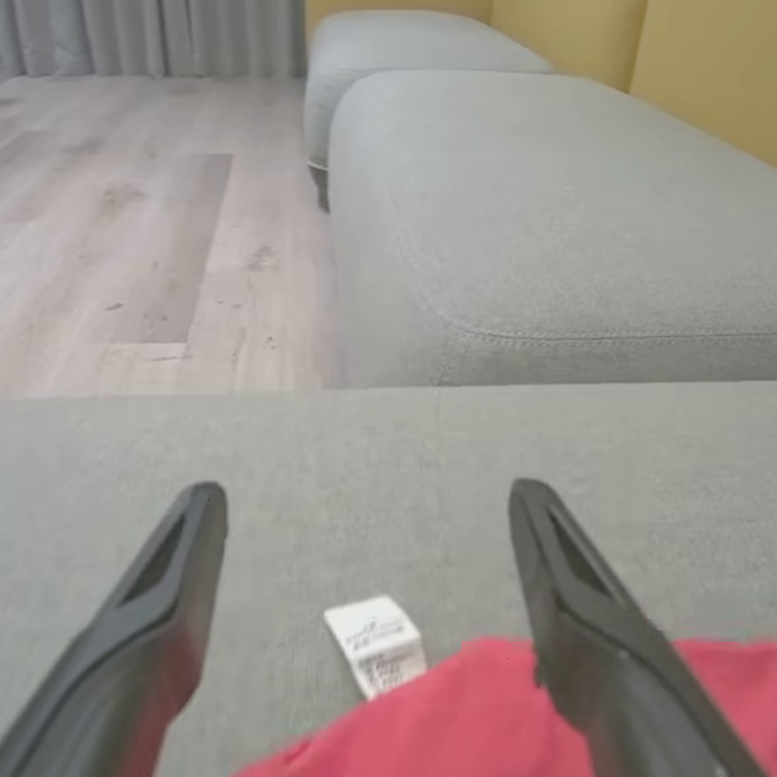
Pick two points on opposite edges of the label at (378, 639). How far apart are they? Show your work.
True size ~ 2.6 cm
Edges: (345, 656), (412, 623)
Size in the image = sqrt((412 - 345)**2 + (656 - 623)**2) = 75 px
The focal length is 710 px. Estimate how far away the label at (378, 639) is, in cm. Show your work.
Distance from the camera = focal length * true size / size in the image = 710 * 2.6 / 75 = 24.6 cm
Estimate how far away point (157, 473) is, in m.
0.333
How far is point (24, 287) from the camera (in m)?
1.353
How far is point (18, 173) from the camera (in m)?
1.931
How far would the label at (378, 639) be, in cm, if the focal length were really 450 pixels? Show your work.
Distance from the camera = focal length * true size / size in the image = 450 * 2.6 / 75 = 15.6 cm
